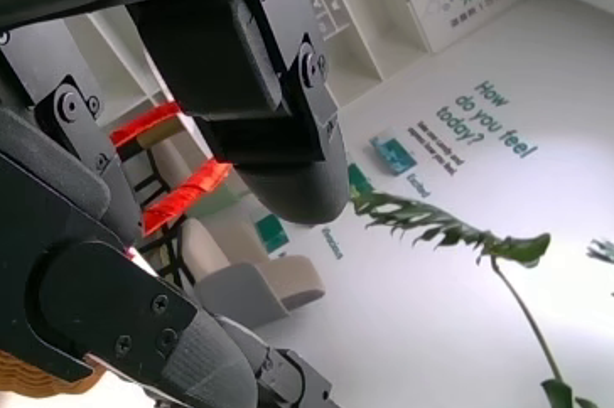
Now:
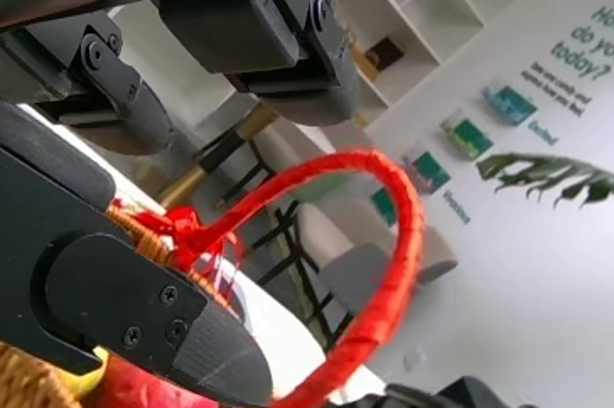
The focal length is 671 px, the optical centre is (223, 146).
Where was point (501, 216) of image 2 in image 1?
[368, 251]
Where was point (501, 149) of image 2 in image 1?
[378, 191]
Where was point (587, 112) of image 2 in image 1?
[459, 172]
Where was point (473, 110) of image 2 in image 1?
[360, 156]
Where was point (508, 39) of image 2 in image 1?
[401, 96]
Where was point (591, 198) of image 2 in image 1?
[444, 241]
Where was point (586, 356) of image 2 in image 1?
[423, 391]
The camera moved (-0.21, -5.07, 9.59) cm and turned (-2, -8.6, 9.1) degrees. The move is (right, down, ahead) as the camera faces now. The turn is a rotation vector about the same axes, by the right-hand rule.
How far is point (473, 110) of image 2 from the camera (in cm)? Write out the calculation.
In image 1: (360, 156)
Lens distortion: small
Without the rotation = (360, 156) rotated by (2, 8.6, -9.1) degrees = (467, 102)
Shift in y = 102 - 110 = -8 px, too small to triangulate
Depth ≈ 366.0 cm
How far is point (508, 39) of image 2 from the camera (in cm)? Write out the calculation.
In image 1: (401, 96)
Lens distortion: small
Without the rotation = (401, 96) rotated by (2, 8.6, -9.1) degrees = (502, 32)
Shift in y = 32 - 39 = -7 px, too small to triangulate
Depth ≈ 377.9 cm
